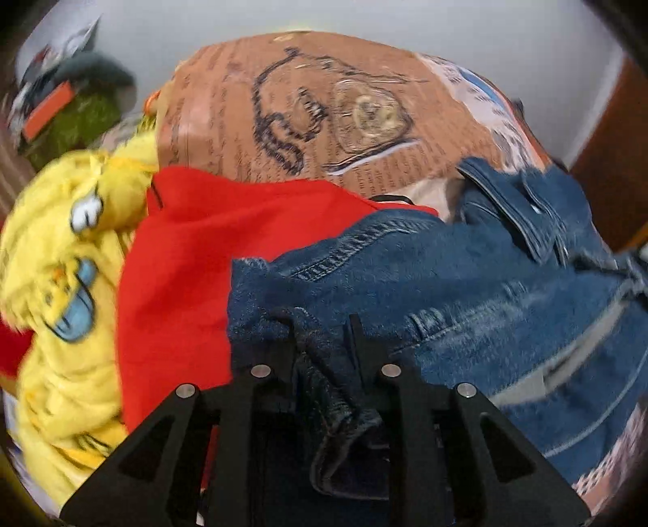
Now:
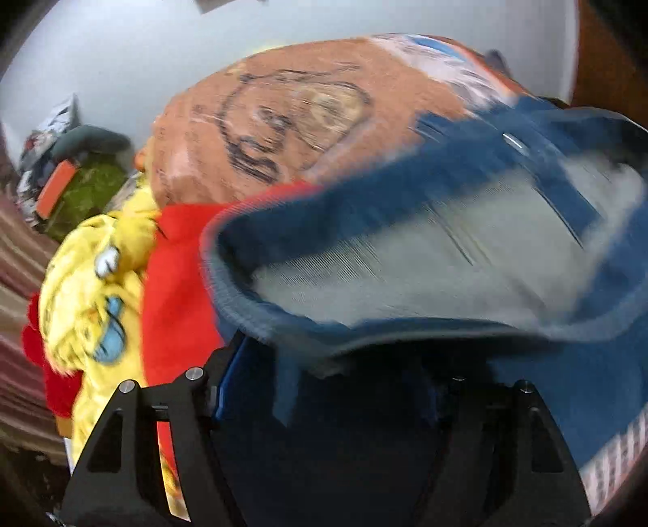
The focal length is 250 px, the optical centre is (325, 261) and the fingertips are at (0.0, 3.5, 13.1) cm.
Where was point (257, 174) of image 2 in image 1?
[280, 159]
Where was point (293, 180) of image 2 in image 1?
[314, 177]
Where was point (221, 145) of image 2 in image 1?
[250, 115]
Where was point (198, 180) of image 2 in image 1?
[215, 146]
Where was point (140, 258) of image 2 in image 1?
[124, 217]
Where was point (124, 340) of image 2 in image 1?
[93, 318]
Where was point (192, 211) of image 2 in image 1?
[199, 179]
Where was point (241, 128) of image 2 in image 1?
[276, 104]
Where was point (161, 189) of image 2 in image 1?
[168, 142]
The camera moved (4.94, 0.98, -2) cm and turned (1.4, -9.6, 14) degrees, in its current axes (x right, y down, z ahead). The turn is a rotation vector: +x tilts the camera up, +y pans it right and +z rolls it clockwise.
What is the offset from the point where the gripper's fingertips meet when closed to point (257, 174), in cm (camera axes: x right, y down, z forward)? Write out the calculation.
In image 1: (280, 159)
Lens distortion: small
With the camera's turn undone = (280, 159) rotated by (-1.4, 9.6, -14) degrees = (300, 177)
Parallax in x = 300 - 257 = 43 px
Pixels from centre = 300 - 325 = -25 px
Depth = (focal length * move right - pixels from centre * move ahead) / parallax = (250 * 4.94 - (-25) * (-2)) / 43 = (1235 - 50) / 43 = 1185 / 43 = 27.6 cm
Right of the camera ~ -8.1 cm
Down from the camera ~ -10.3 cm
From the fingertips = (right, down, depth) - fingertips = (-8.1, -10.3, 27.6) - (0.0, 3.5, 13.1) = (-8.1, -13.8, 14.5) cm
Would the fingertips close on that exact spot? no
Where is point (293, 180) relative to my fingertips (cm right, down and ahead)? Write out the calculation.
In image 1: (314, 177)
Lens distortion: small
With the camera's turn undone = (314, 177) rotated by (-1.4, 9.6, -14) degrees = (336, 184)
Parallax in x = 336 - 293 = 43 px
Pixels from centre = 336 - 325 = 11 px
Depth = (focal length * move right - pixels from centre * move ahead) / parallax = (250 * 4.94 - 11 * (-2)) / 43 = (1235 - (-22)) / 43 = 1257 / 43 = 29.2 cm
Right of the camera ~ -3.9 cm
Down from the camera ~ -9.9 cm
From the fingertips = (right, down, depth) - fingertips = (-3.9, -9.9, 29.2) - (0.0, 3.5, 13.1) = (-3.9, -13.4, 16.1) cm
Would the fingertips close on that exact spot? no
